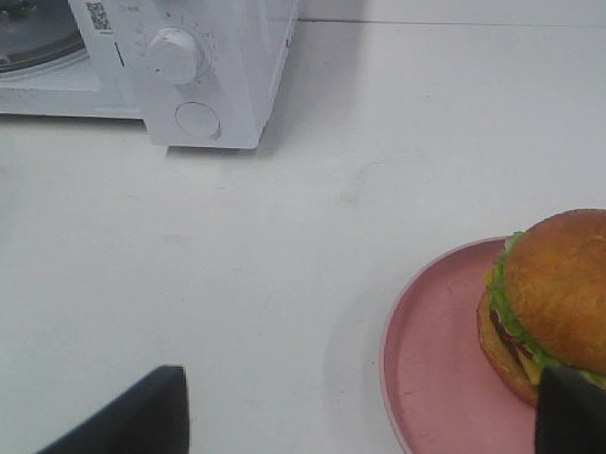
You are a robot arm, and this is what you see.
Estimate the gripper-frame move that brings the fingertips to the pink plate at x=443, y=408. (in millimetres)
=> right: 52, down: 148, forward: 207
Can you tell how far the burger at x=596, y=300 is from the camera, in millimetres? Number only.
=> 306
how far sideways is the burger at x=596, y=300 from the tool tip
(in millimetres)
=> right: 120
